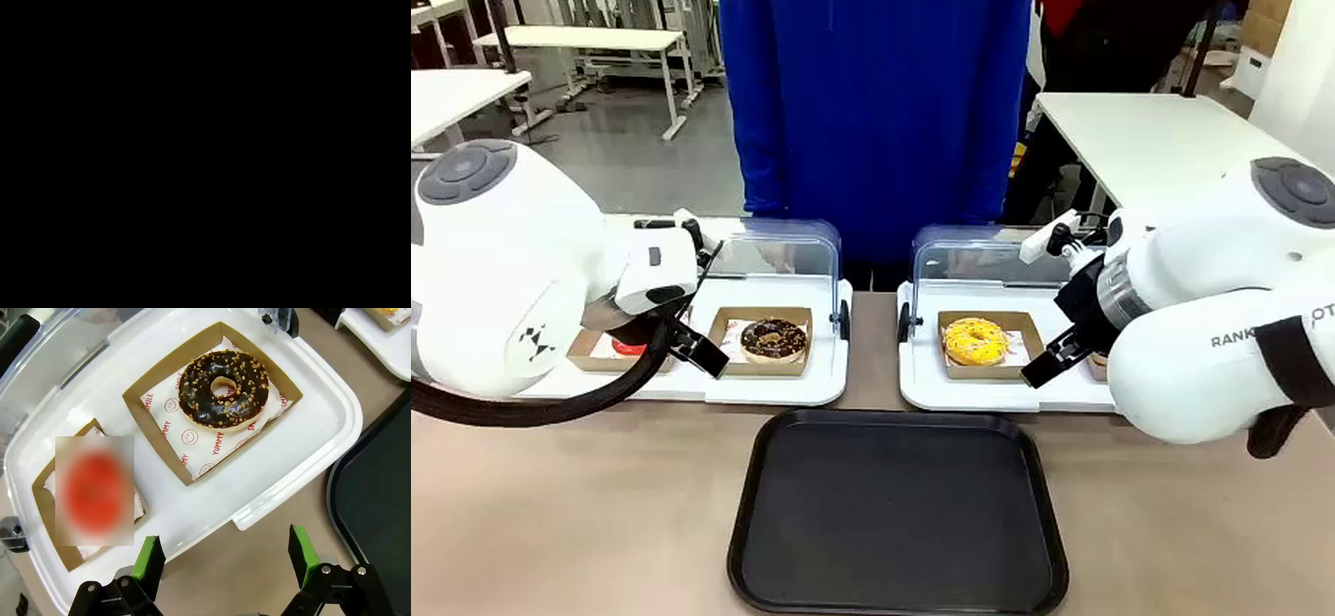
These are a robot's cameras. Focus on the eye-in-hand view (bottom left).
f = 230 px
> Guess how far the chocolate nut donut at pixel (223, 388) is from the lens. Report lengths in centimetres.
23.7
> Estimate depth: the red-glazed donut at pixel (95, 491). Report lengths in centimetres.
22.7
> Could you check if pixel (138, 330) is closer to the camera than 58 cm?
Yes.
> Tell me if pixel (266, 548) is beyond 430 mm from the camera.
No.
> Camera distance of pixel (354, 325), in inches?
8.2
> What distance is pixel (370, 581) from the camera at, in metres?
0.073
